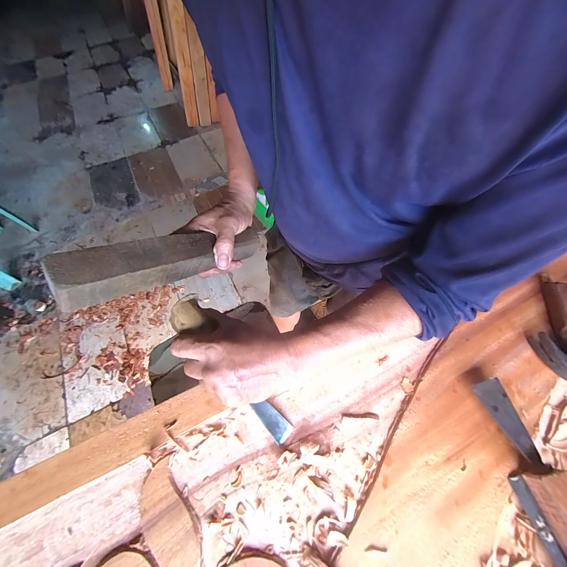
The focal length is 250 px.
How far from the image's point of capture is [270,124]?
9.88 inches

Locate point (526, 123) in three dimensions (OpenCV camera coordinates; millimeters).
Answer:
(135, -89, 141)

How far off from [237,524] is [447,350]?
0.33 m

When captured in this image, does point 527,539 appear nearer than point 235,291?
Yes

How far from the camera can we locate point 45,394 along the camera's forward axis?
118.4cm

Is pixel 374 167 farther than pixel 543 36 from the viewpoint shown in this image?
Yes

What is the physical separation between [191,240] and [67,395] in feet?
4.45

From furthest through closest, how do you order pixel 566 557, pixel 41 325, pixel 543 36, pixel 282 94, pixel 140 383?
1. pixel 41 325
2. pixel 140 383
3. pixel 566 557
4. pixel 282 94
5. pixel 543 36

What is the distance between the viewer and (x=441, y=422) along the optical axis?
0.30 metres

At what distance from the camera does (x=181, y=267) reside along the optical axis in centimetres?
32.4

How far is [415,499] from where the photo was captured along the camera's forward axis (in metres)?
0.27

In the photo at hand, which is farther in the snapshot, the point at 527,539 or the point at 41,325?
the point at 41,325

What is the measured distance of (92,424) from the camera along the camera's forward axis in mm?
1121

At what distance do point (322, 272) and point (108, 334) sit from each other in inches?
53.10

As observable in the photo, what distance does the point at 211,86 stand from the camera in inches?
78.57

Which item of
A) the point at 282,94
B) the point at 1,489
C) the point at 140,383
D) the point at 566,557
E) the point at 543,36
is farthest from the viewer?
the point at 140,383

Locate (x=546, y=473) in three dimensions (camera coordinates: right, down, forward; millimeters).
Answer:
(269, 194, 258)

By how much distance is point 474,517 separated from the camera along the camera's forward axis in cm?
26.3

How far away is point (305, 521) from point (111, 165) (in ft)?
8.10

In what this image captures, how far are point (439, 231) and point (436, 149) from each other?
3.88 inches

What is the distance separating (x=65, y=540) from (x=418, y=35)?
1.699ft

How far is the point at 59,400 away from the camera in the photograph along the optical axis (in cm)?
117.8

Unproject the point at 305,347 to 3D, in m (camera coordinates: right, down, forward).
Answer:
(0.026, 0.075, 0.296)
